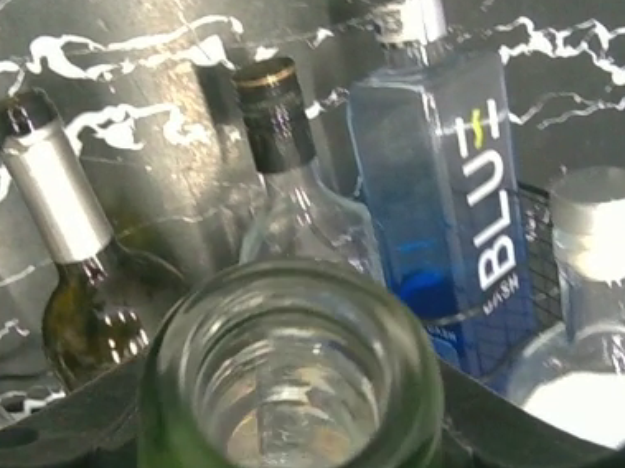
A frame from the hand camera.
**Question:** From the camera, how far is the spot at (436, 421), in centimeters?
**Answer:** ~8.3 centimeters

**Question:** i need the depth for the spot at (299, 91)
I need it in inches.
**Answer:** ~11.2 inches

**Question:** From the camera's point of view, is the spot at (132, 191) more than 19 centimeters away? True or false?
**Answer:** true

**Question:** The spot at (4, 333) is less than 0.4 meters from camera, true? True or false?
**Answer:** true

